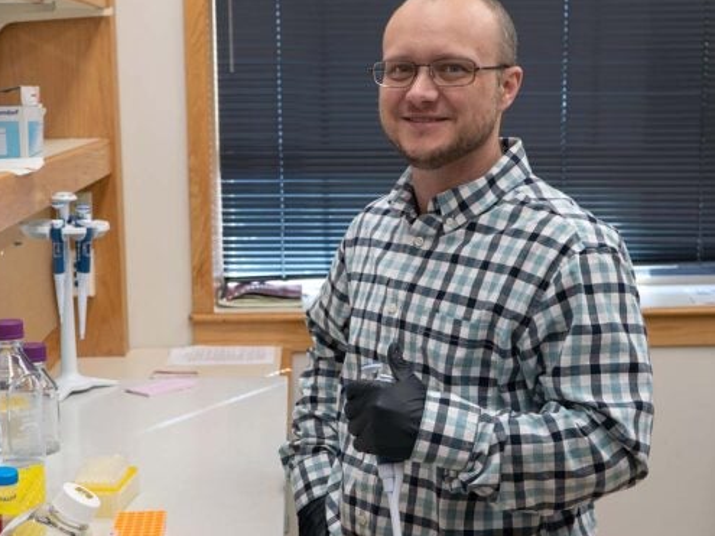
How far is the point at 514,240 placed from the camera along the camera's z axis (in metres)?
1.56

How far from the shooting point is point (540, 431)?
4.76 feet

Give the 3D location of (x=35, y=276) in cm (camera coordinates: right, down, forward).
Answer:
(-75, 2, 255)

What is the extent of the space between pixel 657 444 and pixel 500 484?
1.87m

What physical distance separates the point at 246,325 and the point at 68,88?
0.80m

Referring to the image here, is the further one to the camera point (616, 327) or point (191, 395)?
point (191, 395)

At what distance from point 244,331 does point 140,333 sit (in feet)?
0.99

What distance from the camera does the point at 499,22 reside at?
1628mm

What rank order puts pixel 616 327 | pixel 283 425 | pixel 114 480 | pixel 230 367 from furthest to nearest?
pixel 230 367 → pixel 283 425 → pixel 114 480 → pixel 616 327

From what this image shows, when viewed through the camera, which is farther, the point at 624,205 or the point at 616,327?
the point at 624,205

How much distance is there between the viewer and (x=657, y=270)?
3.41 meters

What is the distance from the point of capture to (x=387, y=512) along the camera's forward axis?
160cm

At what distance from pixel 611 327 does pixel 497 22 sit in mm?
491

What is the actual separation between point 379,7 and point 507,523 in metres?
1.94

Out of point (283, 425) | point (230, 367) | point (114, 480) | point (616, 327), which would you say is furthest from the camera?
point (230, 367)

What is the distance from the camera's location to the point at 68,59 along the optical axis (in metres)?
2.91

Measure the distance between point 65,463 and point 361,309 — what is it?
701mm

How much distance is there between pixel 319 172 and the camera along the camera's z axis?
3.21 m

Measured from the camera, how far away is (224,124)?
10.4ft

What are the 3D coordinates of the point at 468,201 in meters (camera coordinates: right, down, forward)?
(0.16, -0.10, 1.60)

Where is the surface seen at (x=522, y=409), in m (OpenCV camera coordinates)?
(0.24, 0.20, 1.56)

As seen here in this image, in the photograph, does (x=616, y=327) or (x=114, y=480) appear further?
(x=114, y=480)

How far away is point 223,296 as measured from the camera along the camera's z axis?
10.6 ft
